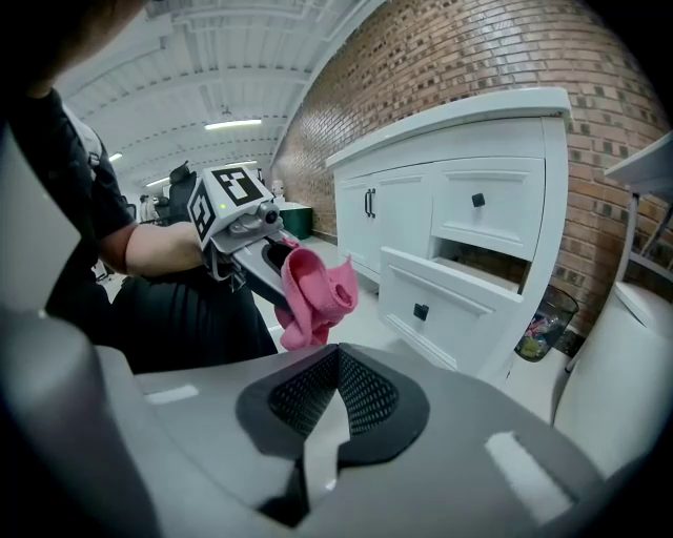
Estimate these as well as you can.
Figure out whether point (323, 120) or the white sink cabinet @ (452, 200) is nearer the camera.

From the camera's viewpoint, the closer of the white sink cabinet @ (452, 200) and point (323, 120) is the white sink cabinet @ (452, 200).

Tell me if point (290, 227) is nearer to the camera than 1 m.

No.

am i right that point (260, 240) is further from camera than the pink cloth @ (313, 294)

Yes.

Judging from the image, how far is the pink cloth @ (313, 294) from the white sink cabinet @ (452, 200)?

The straight-line distance between the pink cloth @ (313, 294) and the white sink cabinet @ (452, 200) is 45.6 cm.

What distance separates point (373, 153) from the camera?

In this image, the depth of point (373, 153) is roughly 57.1 cm.

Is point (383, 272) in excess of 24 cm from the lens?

Yes.

